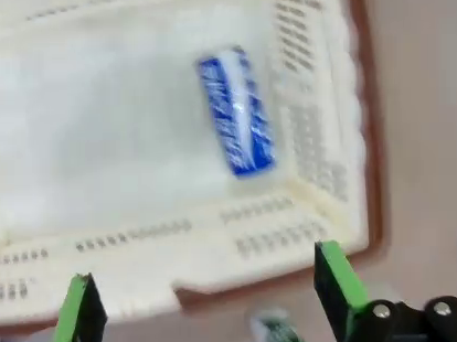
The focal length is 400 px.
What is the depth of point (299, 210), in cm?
37.6
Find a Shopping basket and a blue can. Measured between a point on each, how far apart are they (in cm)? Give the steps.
Shopping basket: pixel (368, 96), depth ≈ 24.2 cm
Blue can: pixel (237, 115), depth ≈ 42.1 cm
Difference in the image plane ≈ 6.3 cm
Depth difference = 42.1 − 24.2 = 17.9 cm
Distance = √(difference in the image plane² + depth difference²) = √(6.3² + 17.9²) = 19.0 cm
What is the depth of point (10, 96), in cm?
40.2
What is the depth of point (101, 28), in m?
0.401
